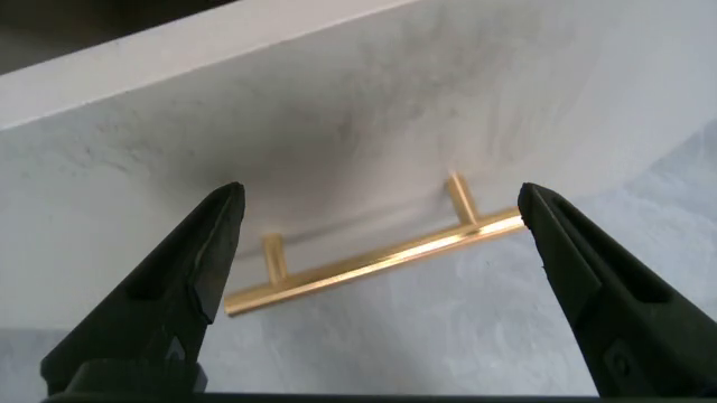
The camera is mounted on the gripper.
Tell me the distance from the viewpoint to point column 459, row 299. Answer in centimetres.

57.4 centimetres

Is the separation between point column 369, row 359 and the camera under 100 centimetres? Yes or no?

yes

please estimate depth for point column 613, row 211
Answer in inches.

23.3 inches

